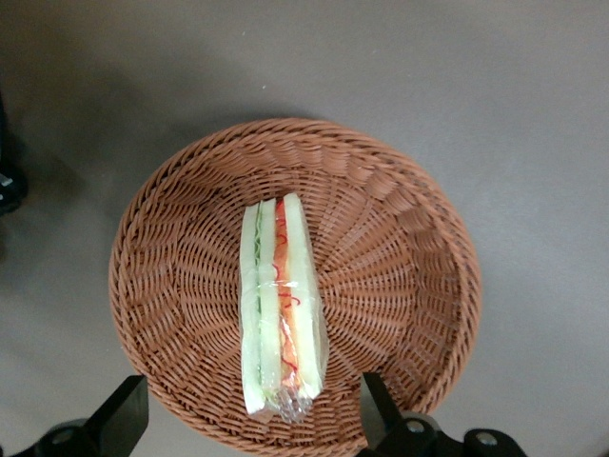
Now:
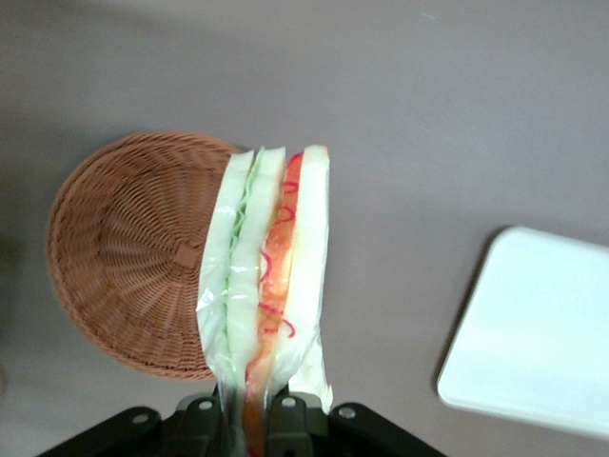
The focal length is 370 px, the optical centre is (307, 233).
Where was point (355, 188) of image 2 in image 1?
[533, 296]
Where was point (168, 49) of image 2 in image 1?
[399, 23]
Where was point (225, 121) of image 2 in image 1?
[422, 148]
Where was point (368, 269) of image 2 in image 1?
[493, 394]
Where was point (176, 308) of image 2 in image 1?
hidden
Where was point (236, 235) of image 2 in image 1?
moved
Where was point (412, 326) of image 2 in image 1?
out of view
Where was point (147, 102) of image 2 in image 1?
[336, 79]
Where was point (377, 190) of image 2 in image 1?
[558, 310]
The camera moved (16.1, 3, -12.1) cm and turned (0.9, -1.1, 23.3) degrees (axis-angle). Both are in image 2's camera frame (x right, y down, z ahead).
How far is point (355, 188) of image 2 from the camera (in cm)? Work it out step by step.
Same point in image 1: (533, 296)
Lens distortion: small
With the camera's turn undone = (533, 296) rotated by (-0.9, 1.1, -23.3) degrees = (551, 205)
Shift in x = 551 - 355 = 196 px
Pixels from centre = 551 - 307 = 244 px
Depth = (focal length * move right - pixels from centre * move ahead) / shift = (370 * 16.1 - 244 * (-12.1)) / 196 = (5957 - (-2952.4)) / 196 = 8909.4 / 196 = 45.5 cm
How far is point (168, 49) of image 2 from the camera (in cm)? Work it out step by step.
Same point in image 1: (399, 23)
Lens distortion: small
With the camera's turn undone = (399, 23) rotated by (-0.9, 1.1, -23.3) degrees = (316, 9)
Shift in x = 316 - 168 = 148 px
Pixels from centre = 316 - 307 = 9 px
Depth = (focal length * move right - pixels from centre * move ahead) / shift = (370 * 16.1 - 9 * (-12.1)) / 148 = (5957 - (-108.9)) / 148 = 6065.9 / 148 = 41.0 cm
